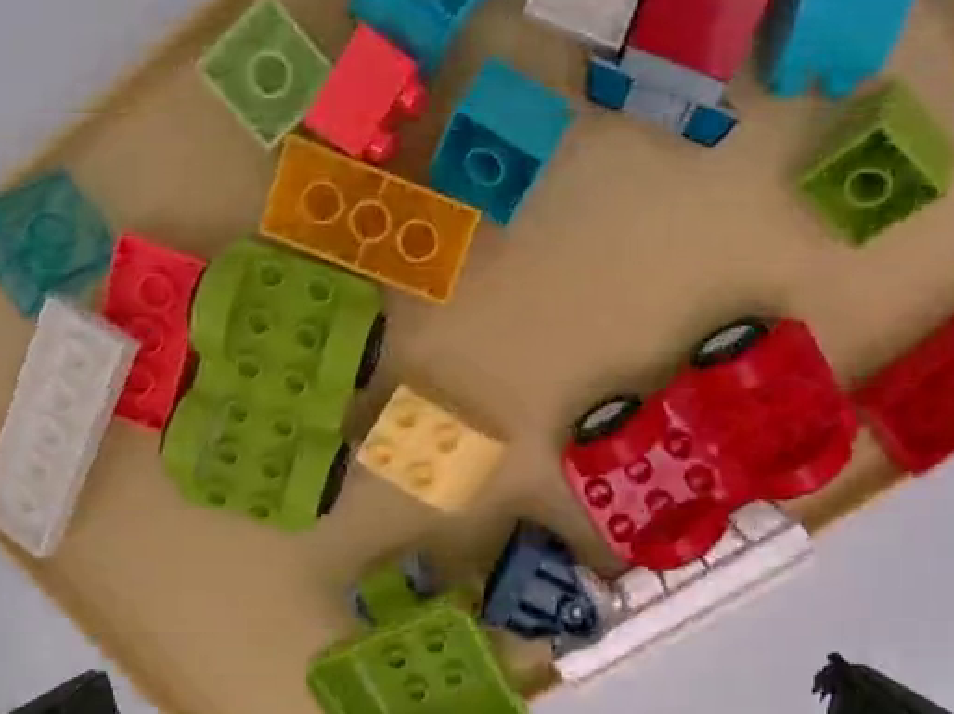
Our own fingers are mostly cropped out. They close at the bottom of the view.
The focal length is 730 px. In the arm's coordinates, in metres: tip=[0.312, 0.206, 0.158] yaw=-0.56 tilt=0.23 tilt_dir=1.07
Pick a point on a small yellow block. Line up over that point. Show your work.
Small yellow block: pixel (420, 447)
Going straight down, the gripper lands at: (479, 441)
Error right in the picture ≈ -0.021 m
Error up in the picture ≈ -0.001 m
Picture right, in the arm's axes = (cos(yaw), sin(yaw)) = (cos(-0.56), sin(-0.56)) = (0.847, -0.531)
Picture up, in the arm's axes = (-sin(yaw), cos(yaw)) = (0.531, 0.847)
Move = error right * picture right + error up * picture up = -0.021 * (0.847, -0.531) + (-0.001) * (0.531, 0.847) = (-0.018, 0.010) m
New position = tip + move = (0.312, 0.206) + (-0.018, 0.010) = (0.294, 0.216) m
Length of the move = sqrt((-0.018)^2 + 0.010^2) = 0.021 m
Lined up already (within 0.02 m)? 0.021 >= 0.02, so no
